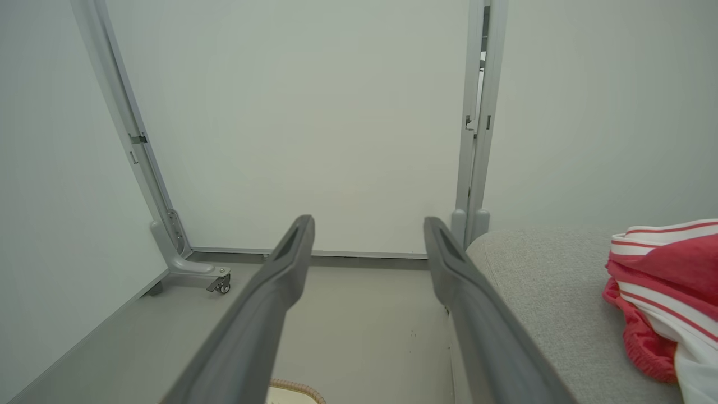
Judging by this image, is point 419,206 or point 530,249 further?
point 419,206

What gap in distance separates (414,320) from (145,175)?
92.2 centimetres

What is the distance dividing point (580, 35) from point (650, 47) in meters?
0.160

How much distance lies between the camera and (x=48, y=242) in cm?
57.7

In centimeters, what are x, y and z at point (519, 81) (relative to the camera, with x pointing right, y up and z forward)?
(38.6, 28.7, 64.9)

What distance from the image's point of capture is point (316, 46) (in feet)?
2.228

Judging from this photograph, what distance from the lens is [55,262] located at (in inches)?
23.25

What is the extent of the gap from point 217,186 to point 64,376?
2.059ft

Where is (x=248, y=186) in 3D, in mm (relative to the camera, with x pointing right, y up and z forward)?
(-351, 47, 879)

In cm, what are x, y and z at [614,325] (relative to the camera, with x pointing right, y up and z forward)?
(26.1, -12.7, 26.9)

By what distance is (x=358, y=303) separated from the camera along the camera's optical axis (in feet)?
2.664

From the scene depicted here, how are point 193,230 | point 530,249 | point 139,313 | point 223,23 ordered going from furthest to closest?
point 193,230, point 139,313, point 223,23, point 530,249

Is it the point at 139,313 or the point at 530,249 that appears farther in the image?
the point at 139,313

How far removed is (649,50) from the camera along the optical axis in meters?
0.575

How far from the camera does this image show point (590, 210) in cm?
73.9

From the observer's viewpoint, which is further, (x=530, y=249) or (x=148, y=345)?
(x=148, y=345)

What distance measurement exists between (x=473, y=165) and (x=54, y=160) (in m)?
1.009

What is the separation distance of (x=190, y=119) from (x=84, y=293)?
1.733 ft

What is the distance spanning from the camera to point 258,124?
78.7 centimetres

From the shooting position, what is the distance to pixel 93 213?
0.672 metres

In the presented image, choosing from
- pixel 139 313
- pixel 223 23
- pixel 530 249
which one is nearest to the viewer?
pixel 530 249

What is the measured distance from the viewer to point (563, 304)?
310mm

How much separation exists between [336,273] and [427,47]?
722 mm
